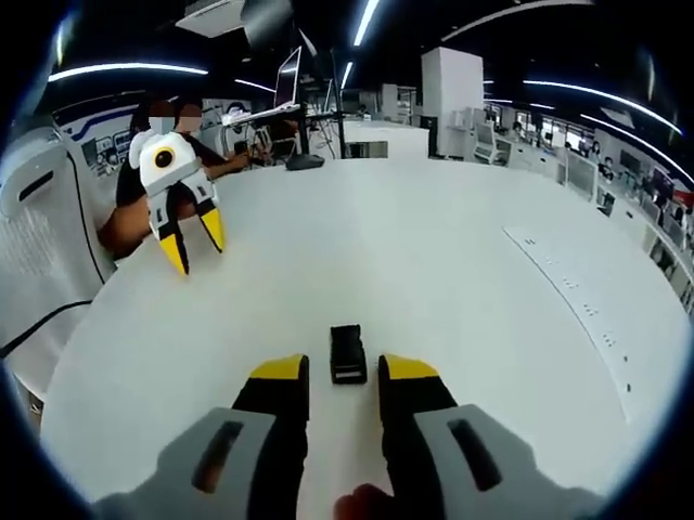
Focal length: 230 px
Which is nearer to the camera, would you say: point [431, 94] or point [242, 350]?
Point [242, 350]
how far behind point [515, 206], depth-wise, is point [287, 186]?
109mm
Depth reading at point [232, 96]?
3877mm
Can you tell how far point [451, 182] is from the camera?
415mm
Calculate the distance from point [287, 186] to point [477, 308].
395mm
Tell me the distance from the camera to point [477, 308].
157mm
